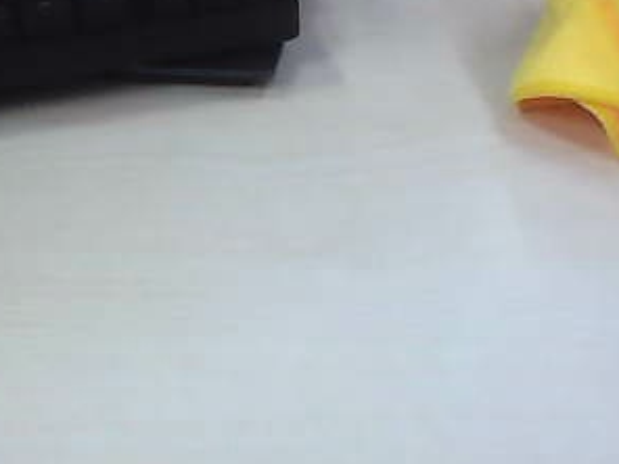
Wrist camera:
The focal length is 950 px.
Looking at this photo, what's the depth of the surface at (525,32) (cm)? About 46.3 centimetres from the camera.
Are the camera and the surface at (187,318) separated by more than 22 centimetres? Yes.
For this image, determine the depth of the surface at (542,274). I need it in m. Around 0.322 metres.
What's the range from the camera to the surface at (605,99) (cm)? Roughly 36.5 centimetres from the viewpoint.
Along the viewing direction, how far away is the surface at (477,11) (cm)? 48.1 centimetres, roughly.
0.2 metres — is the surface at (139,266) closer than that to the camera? No.
